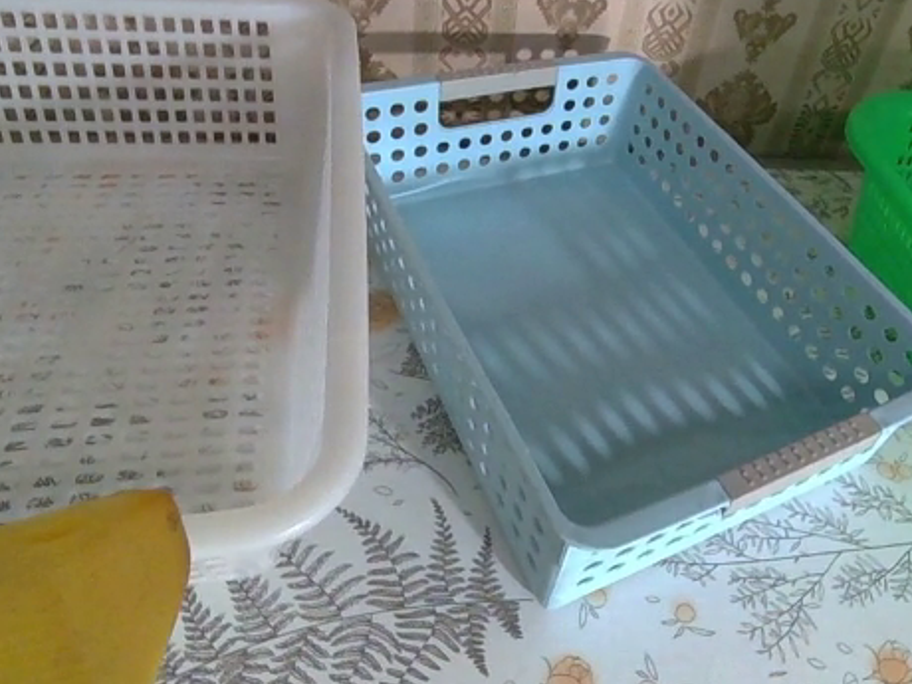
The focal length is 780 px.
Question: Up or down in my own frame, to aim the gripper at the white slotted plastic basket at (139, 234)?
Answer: down

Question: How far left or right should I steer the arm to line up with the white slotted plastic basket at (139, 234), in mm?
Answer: left by 238

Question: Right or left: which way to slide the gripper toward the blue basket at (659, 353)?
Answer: right

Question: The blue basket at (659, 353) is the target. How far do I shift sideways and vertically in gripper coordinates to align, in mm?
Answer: right by 56, down by 172

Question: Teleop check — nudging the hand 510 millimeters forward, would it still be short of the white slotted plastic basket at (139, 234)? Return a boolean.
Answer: False

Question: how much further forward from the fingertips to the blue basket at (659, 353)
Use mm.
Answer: 291

